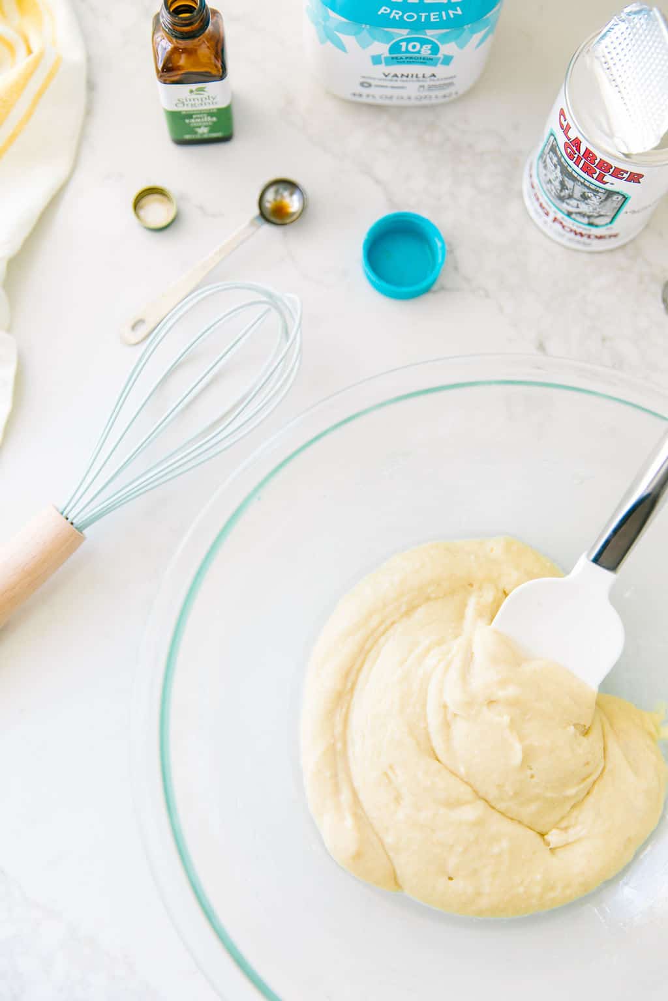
Estimate the distance from the camera to the blue plastic cap seen at [404, 254].
Roughly 55.5 cm.
What is the distance between the light blue silicone whisk wires seen at [220, 429] and the measuring spoon seen at [269, 207], measured point to point?
roughly 11.3 cm
Give me the depth of the light blue silicone whisk wires.
Maybe 52.7 cm.
Give me the depth of the measuring spoon.
It's roughly 55.1 cm from the lens.
how far is it the spot at pixel [576, 130] to the blue plastic cap seen at [404, 254]
Looks like 10.4 cm.
